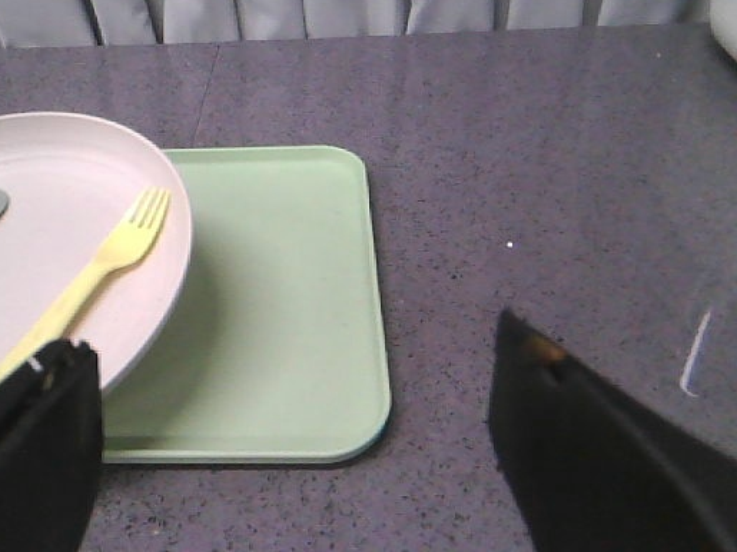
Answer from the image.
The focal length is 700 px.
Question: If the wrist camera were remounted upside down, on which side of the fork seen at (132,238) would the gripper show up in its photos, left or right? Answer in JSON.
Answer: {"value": "left"}

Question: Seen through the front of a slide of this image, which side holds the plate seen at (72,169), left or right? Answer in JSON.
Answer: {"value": "left"}

